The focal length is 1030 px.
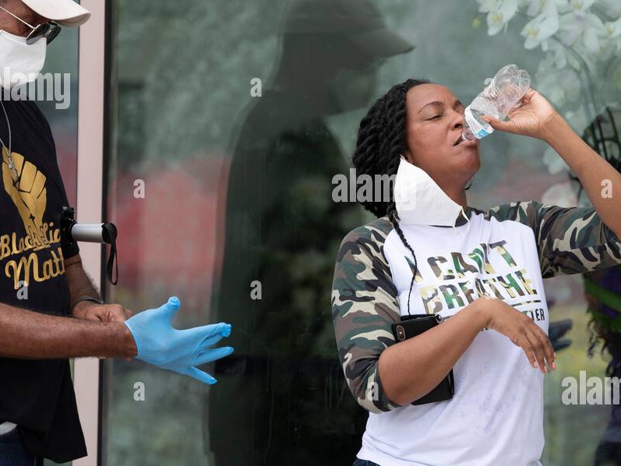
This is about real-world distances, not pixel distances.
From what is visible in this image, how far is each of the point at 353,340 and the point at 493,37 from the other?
203 centimetres

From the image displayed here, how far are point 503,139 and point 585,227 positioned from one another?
4.91ft

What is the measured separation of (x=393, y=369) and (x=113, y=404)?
7.14ft

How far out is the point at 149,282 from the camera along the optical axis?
12.8 ft

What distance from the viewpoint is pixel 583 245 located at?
2329 mm

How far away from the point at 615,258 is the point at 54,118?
2.36 metres

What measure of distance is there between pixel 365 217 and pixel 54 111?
1233 mm

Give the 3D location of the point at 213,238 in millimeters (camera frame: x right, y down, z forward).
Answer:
(-361, 19, 3885)

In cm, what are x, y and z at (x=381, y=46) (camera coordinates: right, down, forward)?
(26, -70, 381)

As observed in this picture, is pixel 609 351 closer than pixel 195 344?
No

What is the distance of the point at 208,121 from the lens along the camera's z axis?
3.89m

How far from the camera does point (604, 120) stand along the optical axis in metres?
3.75

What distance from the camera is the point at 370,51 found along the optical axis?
3.81 meters

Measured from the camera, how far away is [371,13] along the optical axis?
382 centimetres

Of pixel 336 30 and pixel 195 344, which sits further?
pixel 336 30

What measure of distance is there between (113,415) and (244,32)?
153 cm

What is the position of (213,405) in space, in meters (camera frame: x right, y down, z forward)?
(-0.37, 0.65, 3.91)

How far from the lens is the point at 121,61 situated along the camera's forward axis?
3899 mm

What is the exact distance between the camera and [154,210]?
3899mm

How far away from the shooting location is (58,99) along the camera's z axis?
3.92 meters
